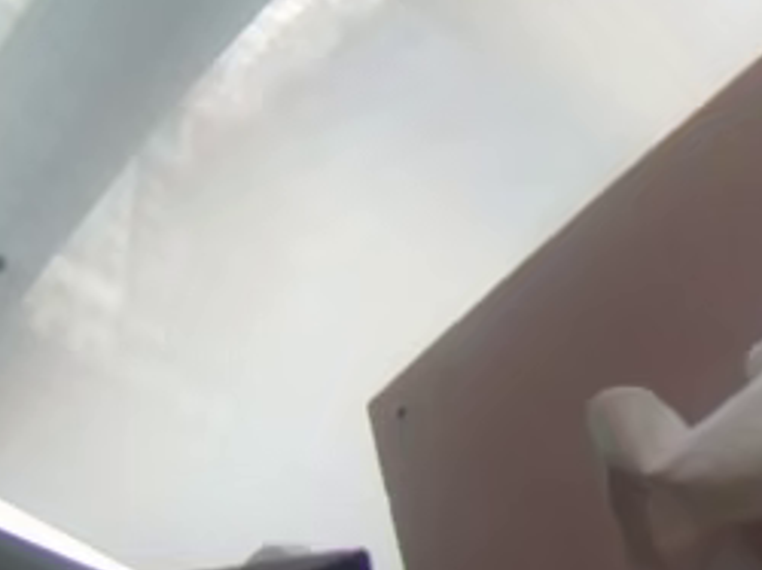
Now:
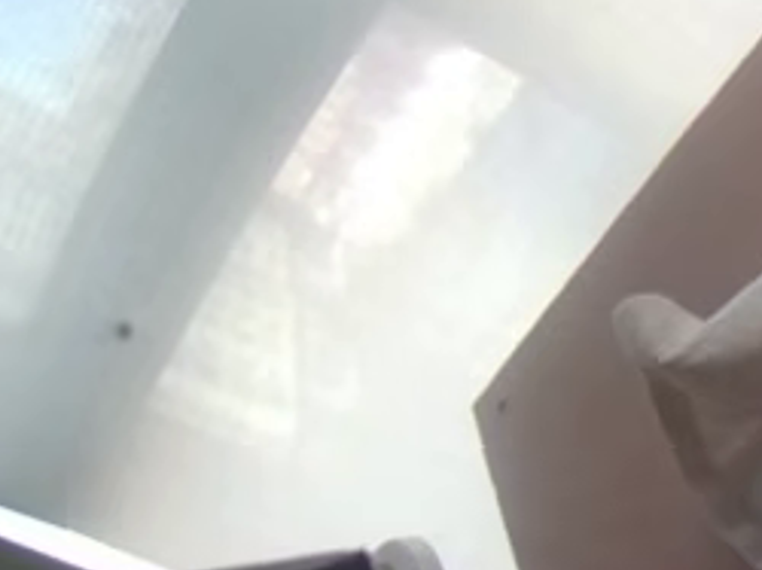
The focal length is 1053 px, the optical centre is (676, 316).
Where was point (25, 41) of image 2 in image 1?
out of view
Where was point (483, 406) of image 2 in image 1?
[379, 409]
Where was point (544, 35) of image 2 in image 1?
[495, 7]
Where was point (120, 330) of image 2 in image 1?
out of view
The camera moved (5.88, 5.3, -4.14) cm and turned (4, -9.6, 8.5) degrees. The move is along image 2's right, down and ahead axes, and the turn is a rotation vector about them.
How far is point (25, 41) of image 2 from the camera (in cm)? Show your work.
Match in image 1: out of view, so can't triangulate
Estimated depth ≈ 56.0 cm
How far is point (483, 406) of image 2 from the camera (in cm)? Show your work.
Match in image 1: (379, 409)
Lens distortion: too large to triangulate
Estimated depth ≈ 61.4 cm
